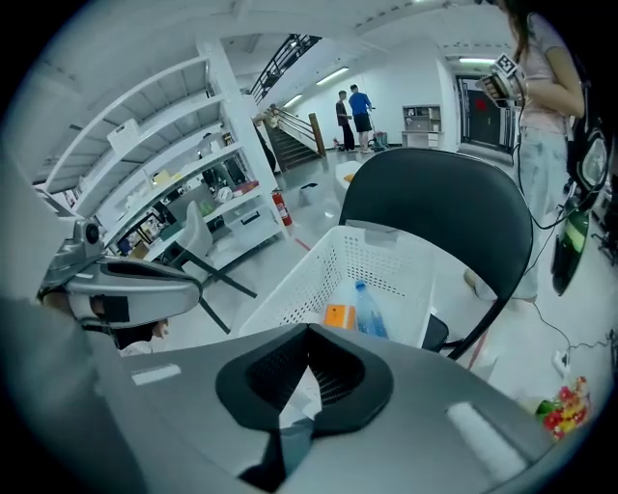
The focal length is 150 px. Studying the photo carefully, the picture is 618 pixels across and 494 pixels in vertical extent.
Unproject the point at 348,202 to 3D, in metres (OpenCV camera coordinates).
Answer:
(0.110, -0.142, 0.393)

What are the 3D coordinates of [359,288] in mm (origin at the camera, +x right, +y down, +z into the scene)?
(159, 113, 439)

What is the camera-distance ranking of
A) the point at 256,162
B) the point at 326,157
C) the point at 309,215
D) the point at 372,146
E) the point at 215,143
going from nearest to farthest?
the point at 215,143 → the point at 256,162 → the point at 309,215 → the point at 372,146 → the point at 326,157

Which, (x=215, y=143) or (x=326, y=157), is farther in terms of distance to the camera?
(x=326, y=157)

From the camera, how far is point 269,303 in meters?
0.269

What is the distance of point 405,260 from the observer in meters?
0.305

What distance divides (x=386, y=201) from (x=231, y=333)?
46.93 inches

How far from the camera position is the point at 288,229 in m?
1.708

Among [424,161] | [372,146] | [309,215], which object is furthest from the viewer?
[372,146]

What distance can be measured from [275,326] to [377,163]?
1.450 ft

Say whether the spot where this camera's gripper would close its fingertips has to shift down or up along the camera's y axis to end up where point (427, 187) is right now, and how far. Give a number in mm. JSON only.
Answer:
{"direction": "up", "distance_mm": 181}

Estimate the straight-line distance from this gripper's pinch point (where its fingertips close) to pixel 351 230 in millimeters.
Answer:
298

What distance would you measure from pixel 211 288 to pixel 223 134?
1.470 meters

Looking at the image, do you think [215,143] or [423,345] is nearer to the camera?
[423,345]

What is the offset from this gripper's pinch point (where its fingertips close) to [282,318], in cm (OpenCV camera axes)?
(-5.2, 9.5, 19.7)

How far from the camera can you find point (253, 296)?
3.511 feet

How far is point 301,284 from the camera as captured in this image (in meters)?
0.330

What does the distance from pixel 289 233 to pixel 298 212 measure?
478mm

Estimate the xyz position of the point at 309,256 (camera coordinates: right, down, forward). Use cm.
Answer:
(0.0, 0.9, 33.1)

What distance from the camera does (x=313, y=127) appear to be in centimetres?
321.9

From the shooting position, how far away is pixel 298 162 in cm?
378.5

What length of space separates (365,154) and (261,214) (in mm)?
3310

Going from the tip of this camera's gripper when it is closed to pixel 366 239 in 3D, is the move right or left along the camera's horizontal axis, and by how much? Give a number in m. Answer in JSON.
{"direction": "right", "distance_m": 0.149}

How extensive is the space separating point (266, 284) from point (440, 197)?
3.885ft

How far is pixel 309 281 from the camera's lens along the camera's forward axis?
350mm

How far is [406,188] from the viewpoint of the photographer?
0.868 feet
